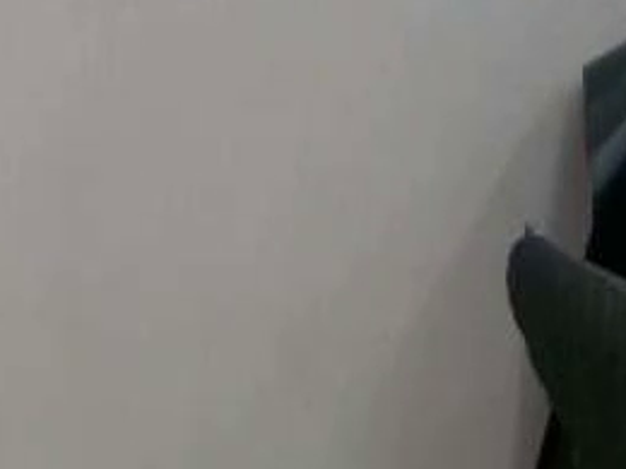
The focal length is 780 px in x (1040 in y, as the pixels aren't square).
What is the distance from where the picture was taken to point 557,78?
45.5cm

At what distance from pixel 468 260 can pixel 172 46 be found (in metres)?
0.188

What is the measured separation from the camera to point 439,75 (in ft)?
1.470

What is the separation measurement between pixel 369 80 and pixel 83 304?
0.622ft

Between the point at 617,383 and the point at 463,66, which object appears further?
the point at 463,66

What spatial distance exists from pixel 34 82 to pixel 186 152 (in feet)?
0.303

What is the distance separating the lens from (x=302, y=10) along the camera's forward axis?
436 millimetres

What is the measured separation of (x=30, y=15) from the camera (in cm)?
42.1

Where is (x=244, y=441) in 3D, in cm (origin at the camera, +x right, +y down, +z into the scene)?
(-4.2, 9.4, 47.1)

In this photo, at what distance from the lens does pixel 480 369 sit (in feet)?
1.563

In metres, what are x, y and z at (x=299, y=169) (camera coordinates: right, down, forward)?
(-0.009, -0.027, 0.449)

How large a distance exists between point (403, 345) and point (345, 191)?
0.075 m

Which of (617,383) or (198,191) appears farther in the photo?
(198,191)

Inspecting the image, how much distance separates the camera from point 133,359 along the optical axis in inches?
17.99

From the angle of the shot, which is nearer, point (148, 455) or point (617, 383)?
point (617, 383)

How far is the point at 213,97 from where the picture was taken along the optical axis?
0.438m

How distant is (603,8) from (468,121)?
3.07 inches

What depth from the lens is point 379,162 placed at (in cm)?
45.3

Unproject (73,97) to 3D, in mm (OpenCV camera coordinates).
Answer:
(-136, -59, 431)

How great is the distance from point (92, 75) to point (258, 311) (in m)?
0.140

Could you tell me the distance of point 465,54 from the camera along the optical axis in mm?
448
